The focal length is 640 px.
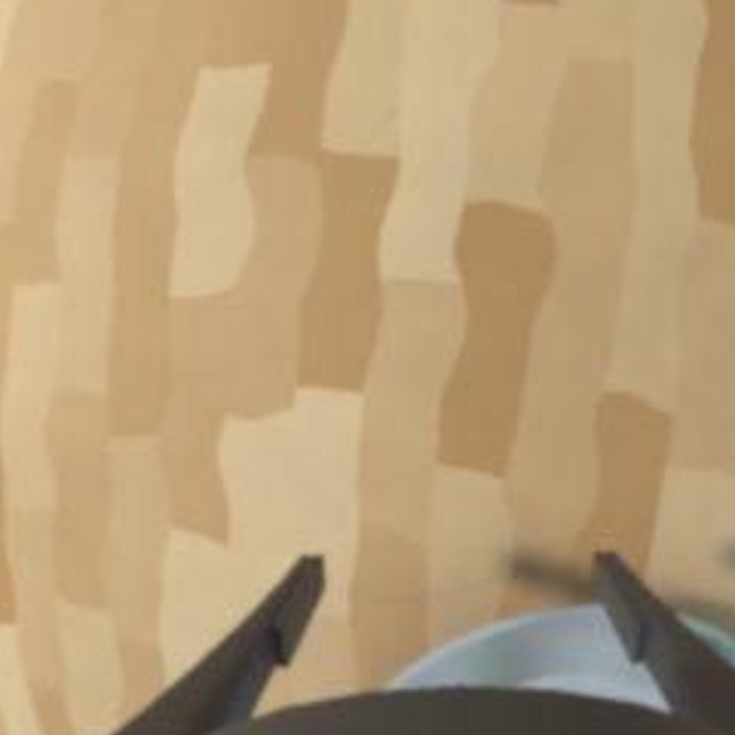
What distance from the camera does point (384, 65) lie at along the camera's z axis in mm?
184

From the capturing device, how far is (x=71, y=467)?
0.21 metres

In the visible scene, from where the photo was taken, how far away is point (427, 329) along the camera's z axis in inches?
7.39

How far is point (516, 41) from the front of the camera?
0.18m

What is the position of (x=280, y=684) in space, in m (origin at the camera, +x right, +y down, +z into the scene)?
(-0.033, 0.108, 0.202)

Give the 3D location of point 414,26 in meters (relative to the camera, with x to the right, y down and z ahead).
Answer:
(0.011, -0.107, 0.182)

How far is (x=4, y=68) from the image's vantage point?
201 mm

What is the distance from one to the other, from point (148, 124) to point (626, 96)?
0.15 m

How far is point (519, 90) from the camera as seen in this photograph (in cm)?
18.0

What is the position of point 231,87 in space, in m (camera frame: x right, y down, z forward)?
(-0.046, -0.090, 0.191)

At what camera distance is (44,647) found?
8.44 inches

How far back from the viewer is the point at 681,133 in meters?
0.17

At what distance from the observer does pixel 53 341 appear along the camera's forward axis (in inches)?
8.03
